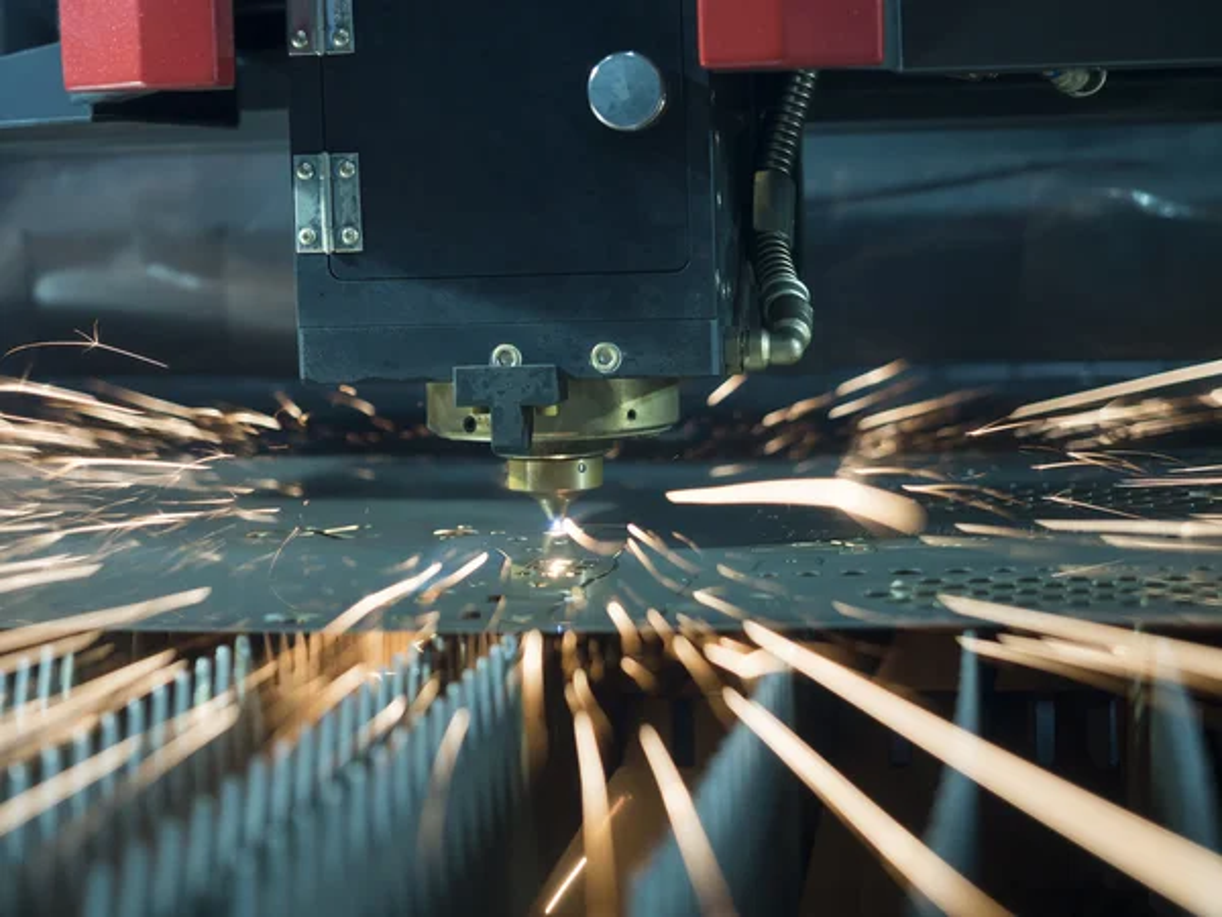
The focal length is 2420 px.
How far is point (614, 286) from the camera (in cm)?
114.8
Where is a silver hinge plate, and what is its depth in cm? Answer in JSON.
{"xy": [328, 204], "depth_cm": 116.0}
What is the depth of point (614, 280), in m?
1.147
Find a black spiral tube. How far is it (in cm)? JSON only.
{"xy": [781, 225], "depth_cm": 128.8}
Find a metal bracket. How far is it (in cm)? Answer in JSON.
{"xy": [510, 400], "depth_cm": 115.1}
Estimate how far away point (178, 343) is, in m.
1.711
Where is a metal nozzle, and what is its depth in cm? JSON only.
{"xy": [565, 433], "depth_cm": 121.2}
